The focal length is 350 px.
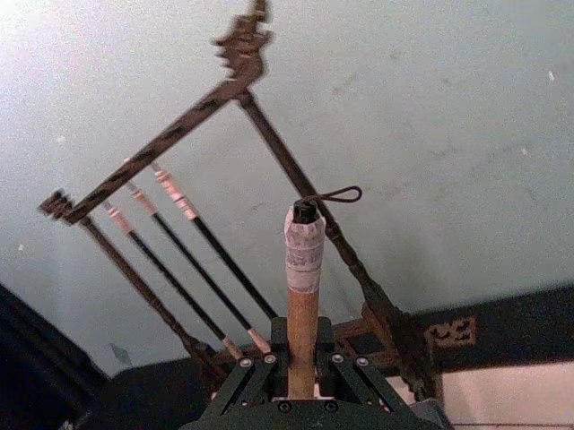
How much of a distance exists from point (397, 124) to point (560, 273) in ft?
0.742

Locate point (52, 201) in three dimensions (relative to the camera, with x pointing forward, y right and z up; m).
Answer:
(0.380, -0.252, 0.015)

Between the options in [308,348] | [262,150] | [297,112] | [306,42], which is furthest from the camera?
[262,150]

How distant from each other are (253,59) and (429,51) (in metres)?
0.156

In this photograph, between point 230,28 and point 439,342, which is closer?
point 230,28

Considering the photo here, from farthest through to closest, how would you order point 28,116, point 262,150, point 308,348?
point 28,116 → point 262,150 → point 308,348

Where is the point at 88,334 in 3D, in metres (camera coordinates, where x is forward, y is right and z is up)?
(0.844, -0.474, -0.288)

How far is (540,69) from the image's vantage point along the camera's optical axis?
10.78 inches

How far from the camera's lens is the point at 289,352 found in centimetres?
14.6

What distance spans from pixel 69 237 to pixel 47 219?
0.049m

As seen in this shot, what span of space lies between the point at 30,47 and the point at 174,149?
0.221 meters

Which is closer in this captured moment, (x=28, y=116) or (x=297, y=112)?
(x=297, y=112)

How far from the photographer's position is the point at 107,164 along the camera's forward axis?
19.82 inches

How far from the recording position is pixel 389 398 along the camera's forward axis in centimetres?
11.5

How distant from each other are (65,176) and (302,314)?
0.553 meters

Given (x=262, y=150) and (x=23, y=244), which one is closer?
(x=262, y=150)

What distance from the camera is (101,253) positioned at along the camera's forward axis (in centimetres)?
63.8

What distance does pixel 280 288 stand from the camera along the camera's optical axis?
515 mm

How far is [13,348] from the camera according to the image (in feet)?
2.731

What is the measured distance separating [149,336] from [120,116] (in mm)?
489

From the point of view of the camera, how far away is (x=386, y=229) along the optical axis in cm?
40.0

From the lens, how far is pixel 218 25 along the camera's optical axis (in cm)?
34.3

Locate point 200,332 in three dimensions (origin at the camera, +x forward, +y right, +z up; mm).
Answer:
(660, -158, -220)
